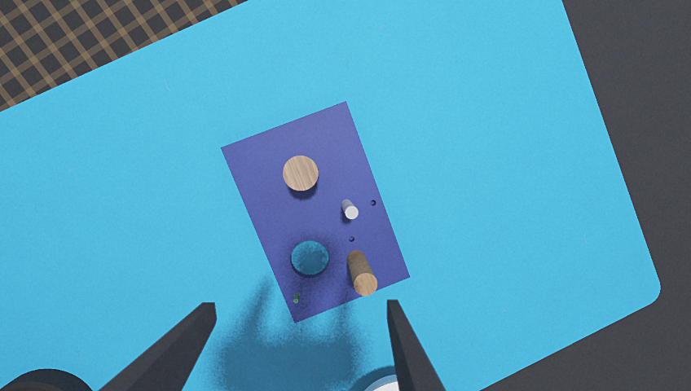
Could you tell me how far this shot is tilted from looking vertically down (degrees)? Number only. 7
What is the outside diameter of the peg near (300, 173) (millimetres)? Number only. 26
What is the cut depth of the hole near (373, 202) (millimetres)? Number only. 8
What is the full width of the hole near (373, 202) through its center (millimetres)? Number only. 6
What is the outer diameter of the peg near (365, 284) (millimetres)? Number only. 17
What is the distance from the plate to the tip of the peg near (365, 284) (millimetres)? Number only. 62
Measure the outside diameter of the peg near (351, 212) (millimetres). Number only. 10
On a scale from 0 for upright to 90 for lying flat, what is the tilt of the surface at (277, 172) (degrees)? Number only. 90
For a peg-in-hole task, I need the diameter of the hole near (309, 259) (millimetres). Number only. 36
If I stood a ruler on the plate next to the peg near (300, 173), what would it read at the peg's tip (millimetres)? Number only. 47
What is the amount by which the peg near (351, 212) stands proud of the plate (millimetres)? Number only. 48
